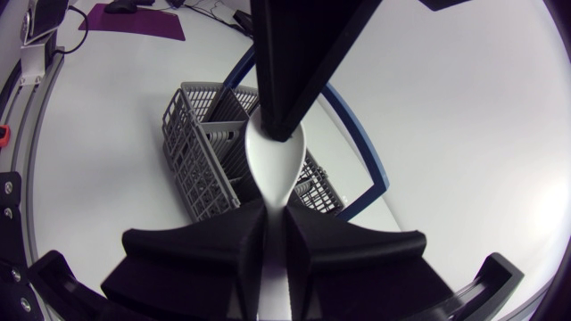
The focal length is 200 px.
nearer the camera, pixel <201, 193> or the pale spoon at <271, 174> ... pale spoon at <271, 174>
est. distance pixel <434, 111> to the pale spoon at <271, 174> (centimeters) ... 71.2
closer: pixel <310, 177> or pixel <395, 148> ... pixel <310, 177>
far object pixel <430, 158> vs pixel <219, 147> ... pixel <430, 158>
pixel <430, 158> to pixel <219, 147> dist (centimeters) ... 67.7
